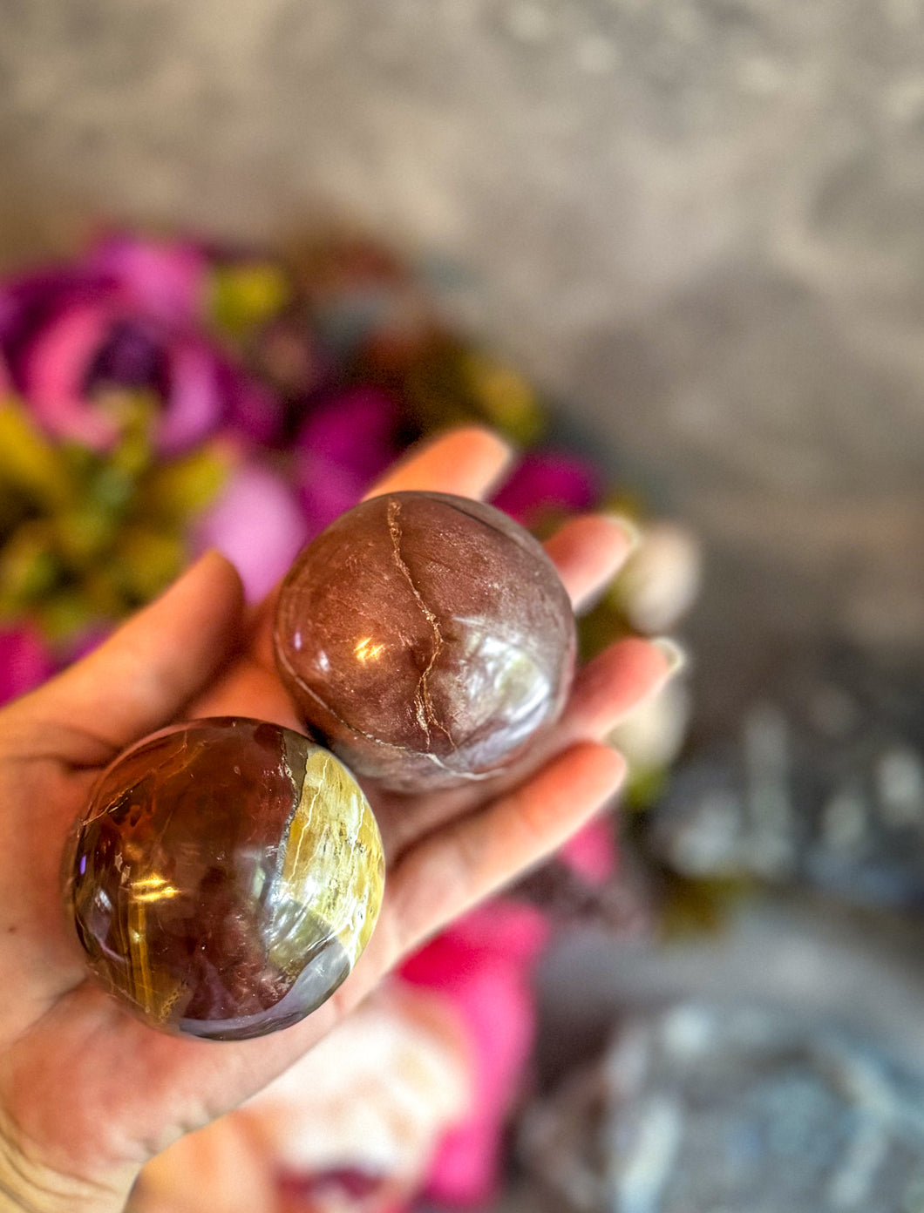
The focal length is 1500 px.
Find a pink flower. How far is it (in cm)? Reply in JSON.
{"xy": [491, 1026], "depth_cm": 41.2}
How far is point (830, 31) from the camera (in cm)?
30.8
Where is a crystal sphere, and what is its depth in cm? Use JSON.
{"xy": [225, 877], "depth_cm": 24.3}
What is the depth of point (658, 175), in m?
0.353
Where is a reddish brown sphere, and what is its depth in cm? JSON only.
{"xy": [425, 640], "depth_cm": 25.9}
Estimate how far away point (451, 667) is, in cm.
25.9
